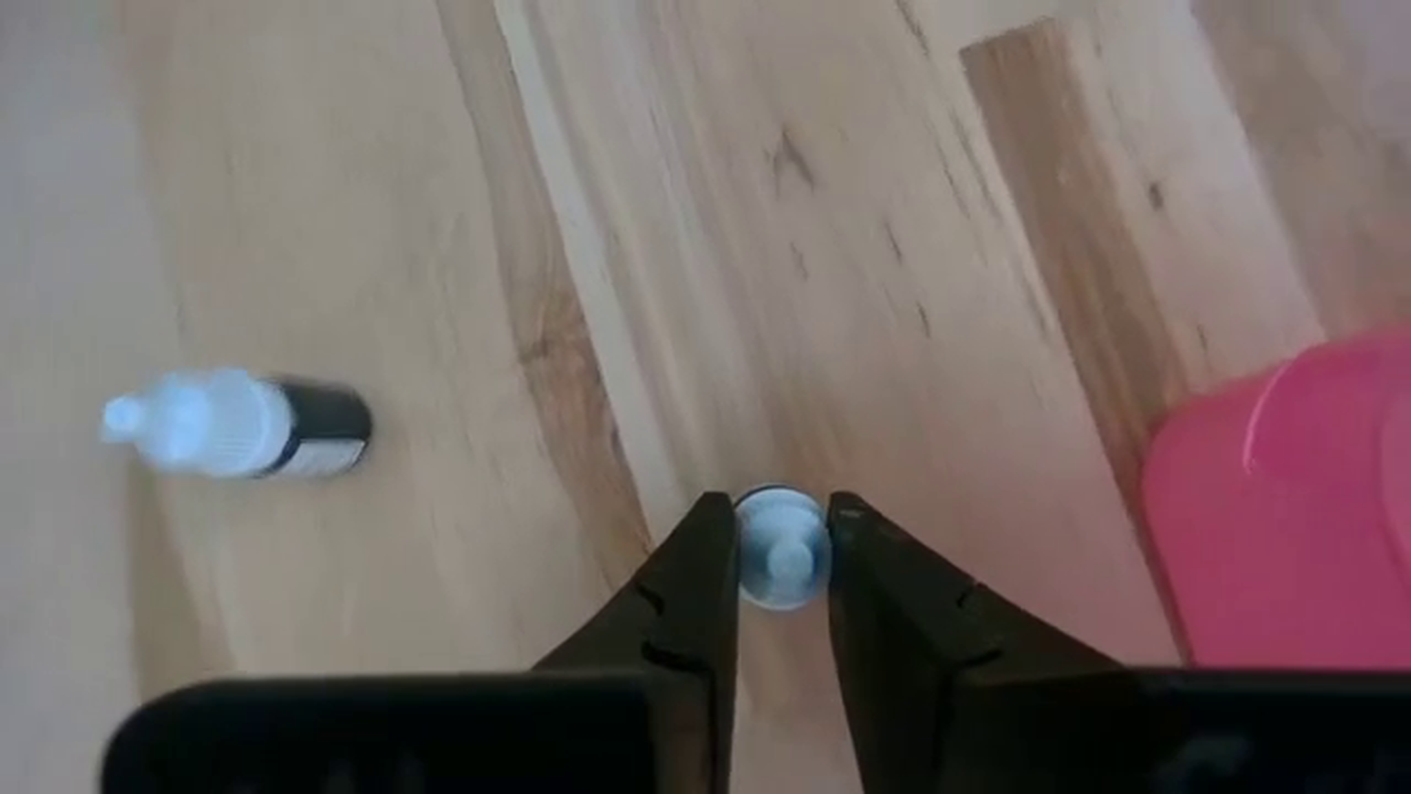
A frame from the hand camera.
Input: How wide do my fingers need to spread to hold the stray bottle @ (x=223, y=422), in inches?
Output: 0.7 inches.
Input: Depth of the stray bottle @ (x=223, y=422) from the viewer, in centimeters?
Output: 11.5 centimeters.
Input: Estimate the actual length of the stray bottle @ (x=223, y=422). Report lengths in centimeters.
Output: 4.8 centimeters.
